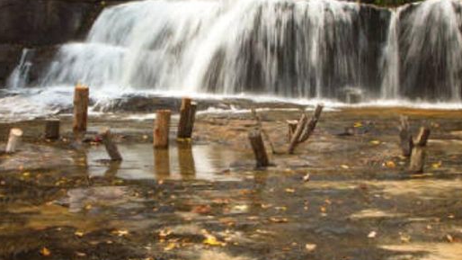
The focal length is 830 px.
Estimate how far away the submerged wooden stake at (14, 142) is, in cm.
1200.8
